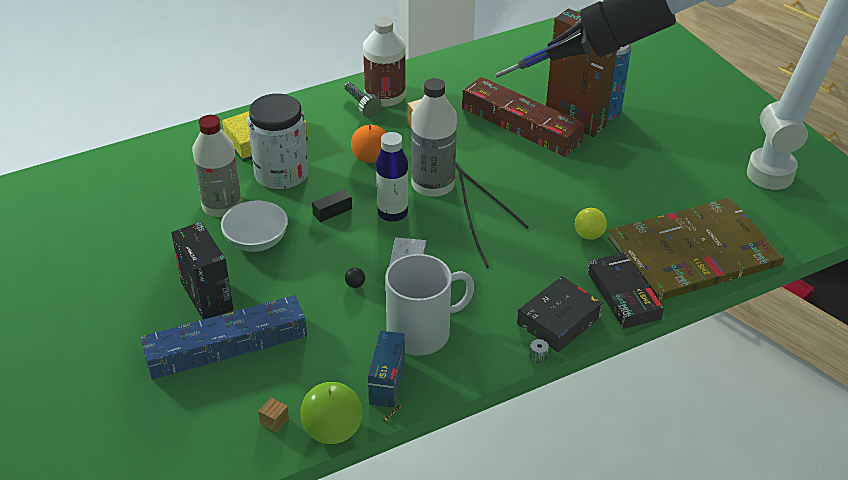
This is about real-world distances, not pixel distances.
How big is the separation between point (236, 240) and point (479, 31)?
205.9 cm

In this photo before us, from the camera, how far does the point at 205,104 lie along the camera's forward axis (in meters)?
3.234

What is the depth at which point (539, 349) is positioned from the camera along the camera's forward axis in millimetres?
1456

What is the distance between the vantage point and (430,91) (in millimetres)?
1603

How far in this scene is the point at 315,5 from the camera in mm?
3634

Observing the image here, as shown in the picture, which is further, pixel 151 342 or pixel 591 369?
pixel 591 369

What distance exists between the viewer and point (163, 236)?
1640mm

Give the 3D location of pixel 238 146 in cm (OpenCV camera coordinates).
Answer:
(-28.8, -14.5, 175.7)

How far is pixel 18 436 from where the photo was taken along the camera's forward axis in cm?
137.5

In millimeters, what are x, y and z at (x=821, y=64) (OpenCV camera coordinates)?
(558, -247, 1587)

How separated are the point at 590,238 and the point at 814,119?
42.32 inches

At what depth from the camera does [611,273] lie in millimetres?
1557

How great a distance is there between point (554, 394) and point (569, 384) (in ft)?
0.149

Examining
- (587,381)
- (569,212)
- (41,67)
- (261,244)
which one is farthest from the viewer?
(41,67)

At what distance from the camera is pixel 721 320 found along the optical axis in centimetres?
262.4

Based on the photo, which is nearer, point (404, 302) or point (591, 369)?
point (404, 302)

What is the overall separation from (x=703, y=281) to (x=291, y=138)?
623 millimetres
